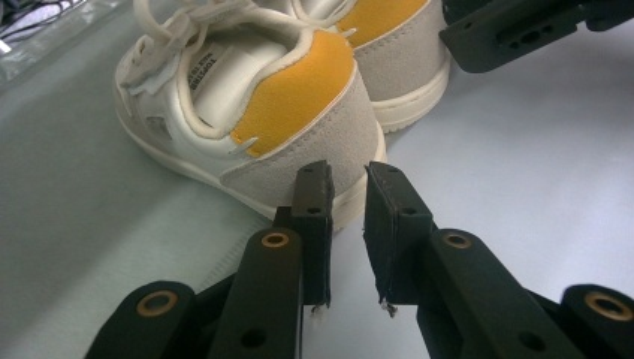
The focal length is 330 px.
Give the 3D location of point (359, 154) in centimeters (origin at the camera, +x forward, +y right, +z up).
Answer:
(12.8, 1.7, 1.0)

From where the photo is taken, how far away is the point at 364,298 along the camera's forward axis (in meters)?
0.132

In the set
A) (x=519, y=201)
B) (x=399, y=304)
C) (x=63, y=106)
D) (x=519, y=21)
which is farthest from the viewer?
(x=63, y=106)

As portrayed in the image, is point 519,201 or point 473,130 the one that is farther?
point 473,130

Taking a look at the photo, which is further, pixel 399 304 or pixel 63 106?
pixel 63 106

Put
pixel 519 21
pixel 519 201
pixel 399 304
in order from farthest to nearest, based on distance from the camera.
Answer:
pixel 519 201
pixel 519 21
pixel 399 304

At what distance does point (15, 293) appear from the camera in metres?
0.152

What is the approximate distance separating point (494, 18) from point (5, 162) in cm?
26.7

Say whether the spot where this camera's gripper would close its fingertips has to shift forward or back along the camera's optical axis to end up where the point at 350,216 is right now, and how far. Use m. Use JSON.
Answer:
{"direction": "forward", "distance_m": 0.027}

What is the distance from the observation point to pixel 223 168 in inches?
4.90

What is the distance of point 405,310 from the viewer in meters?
0.128

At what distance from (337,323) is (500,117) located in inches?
5.04

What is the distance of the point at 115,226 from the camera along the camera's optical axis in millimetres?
162

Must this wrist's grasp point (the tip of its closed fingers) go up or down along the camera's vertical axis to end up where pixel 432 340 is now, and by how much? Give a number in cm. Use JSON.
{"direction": "down", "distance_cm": 2.7}

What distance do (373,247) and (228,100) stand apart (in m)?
0.075

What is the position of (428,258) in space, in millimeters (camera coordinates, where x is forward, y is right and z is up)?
(71, 24, -17)

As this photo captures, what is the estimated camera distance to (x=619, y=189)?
0.456ft

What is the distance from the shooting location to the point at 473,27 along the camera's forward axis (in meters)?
0.118

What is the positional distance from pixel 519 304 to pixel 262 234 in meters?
0.050

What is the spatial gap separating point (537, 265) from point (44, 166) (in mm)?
258

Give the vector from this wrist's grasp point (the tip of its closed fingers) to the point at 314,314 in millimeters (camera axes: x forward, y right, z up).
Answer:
(18, -11, -47)

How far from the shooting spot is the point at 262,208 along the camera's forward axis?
13.7 centimetres

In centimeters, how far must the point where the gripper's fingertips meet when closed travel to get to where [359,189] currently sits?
2.4

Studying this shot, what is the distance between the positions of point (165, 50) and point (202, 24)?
1.7 cm

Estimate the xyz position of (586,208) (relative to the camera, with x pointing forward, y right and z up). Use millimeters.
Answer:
(137, 115, -12)

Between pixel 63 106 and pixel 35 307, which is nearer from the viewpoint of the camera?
pixel 35 307

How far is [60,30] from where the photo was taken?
0.247 m
